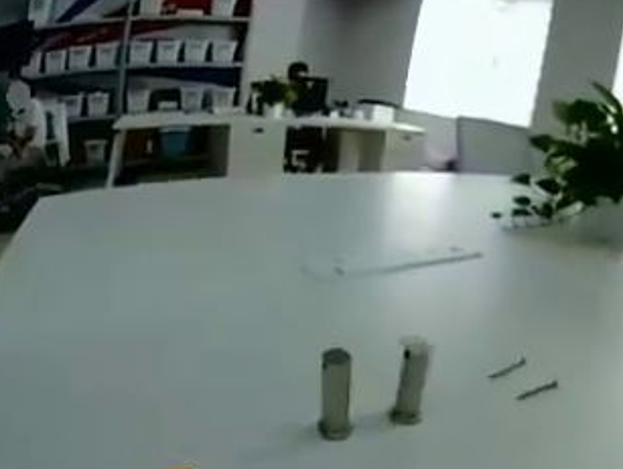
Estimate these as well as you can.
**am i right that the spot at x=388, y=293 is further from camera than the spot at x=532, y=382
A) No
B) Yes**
B

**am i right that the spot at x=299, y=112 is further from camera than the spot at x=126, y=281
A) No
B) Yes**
B

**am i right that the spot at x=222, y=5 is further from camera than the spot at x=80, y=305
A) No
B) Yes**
B

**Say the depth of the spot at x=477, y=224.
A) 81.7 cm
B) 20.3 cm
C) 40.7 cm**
A

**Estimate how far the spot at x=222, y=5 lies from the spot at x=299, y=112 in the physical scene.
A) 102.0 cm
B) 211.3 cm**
B

